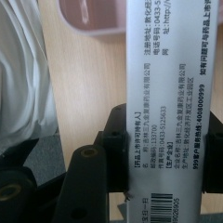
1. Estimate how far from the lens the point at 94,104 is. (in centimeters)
The camera is 32.6 cm from the point at 94,104.
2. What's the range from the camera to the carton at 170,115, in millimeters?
The carton at 170,115 sits about 75 mm away.
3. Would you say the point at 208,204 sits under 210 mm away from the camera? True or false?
False.
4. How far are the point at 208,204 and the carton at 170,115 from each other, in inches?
~13.9 in
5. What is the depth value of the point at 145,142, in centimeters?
About 7.9 cm.
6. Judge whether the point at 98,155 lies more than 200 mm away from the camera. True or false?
False.
